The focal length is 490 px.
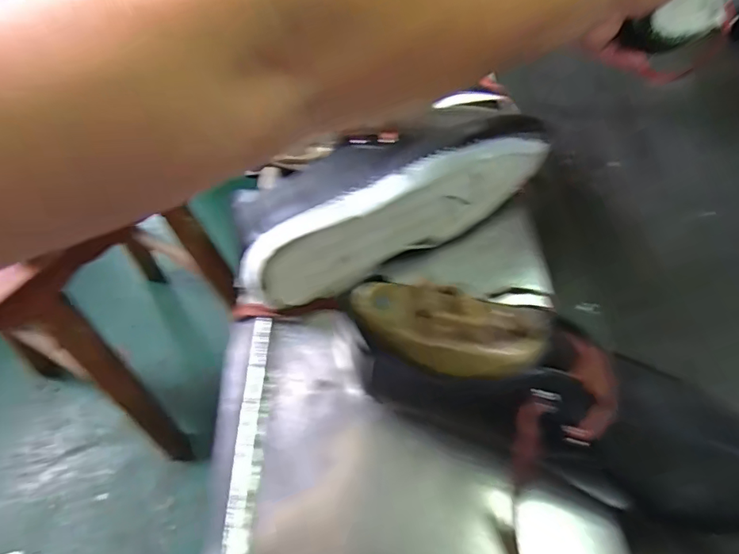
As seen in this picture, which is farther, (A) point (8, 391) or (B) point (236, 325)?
(A) point (8, 391)

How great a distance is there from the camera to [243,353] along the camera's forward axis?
1.273 feet

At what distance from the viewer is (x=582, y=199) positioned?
1.656 feet

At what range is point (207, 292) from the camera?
1.24m

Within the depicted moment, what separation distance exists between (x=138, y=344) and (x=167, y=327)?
0.07 metres

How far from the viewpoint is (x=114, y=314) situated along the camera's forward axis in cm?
122.3

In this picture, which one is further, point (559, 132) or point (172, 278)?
point (172, 278)

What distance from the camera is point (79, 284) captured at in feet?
3.98

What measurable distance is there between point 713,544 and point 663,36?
0.37 meters

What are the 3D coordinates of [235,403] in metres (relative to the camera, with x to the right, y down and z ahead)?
(-0.097, 0.092, 0.371)

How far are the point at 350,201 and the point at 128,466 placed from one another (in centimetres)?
91.4

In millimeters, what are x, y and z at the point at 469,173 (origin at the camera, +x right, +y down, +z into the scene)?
(77, -80, 367)

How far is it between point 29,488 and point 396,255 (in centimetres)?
98.8

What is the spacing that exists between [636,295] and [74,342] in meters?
0.74

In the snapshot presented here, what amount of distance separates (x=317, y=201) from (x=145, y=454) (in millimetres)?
882

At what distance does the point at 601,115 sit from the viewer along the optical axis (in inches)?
23.15

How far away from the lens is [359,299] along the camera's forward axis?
0.949ft

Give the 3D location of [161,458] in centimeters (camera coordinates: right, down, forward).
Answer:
(-40.8, 35.6, 100.9)

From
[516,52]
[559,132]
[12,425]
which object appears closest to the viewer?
[516,52]

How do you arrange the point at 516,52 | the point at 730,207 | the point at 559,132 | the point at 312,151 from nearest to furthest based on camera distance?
the point at 516,52 → the point at 312,151 → the point at 730,207 → the point at 559,132

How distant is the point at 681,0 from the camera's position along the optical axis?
0.36m

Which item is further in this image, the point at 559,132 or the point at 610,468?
the point at 559,132

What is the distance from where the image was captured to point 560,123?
1.920 ft
